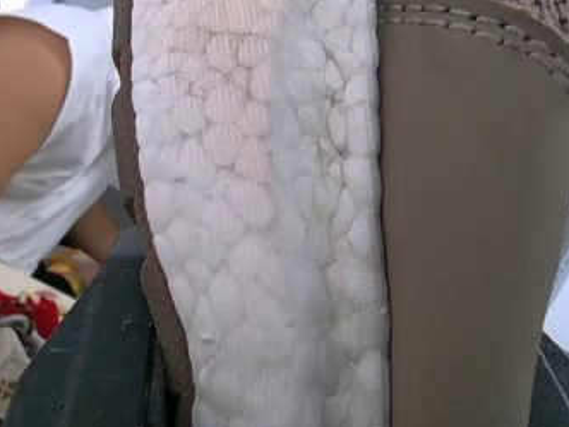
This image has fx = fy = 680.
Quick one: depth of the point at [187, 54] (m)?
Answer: 0.064m
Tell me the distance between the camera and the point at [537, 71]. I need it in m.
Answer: 0.063m
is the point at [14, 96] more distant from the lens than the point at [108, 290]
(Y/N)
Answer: Y
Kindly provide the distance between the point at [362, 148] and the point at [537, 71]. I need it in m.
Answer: 0.017m
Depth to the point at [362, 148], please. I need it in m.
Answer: 0.063m
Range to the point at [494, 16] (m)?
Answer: 0.063m
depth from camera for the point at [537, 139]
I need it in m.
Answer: 0.063m
